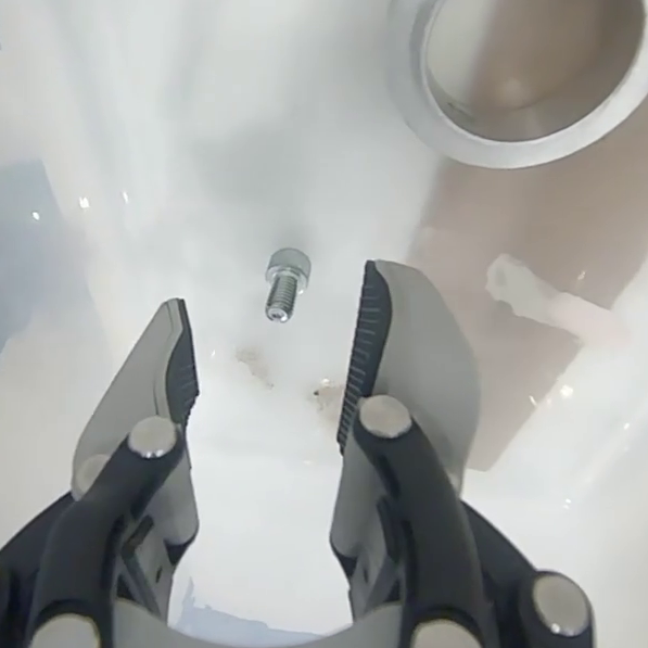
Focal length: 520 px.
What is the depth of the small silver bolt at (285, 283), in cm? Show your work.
Physical size ≈ 2.2 cm
Edges: (277, 321), (293, 249)
Size in the image = √((293 - 277)² + (321 - 249)²) = 74 px
Distance from the camera = focal length · physical size / size in the image = 520 · 2.2 / 74 = 15.5 cm
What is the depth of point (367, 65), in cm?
11.5
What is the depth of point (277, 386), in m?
0.202
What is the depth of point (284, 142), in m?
0.131
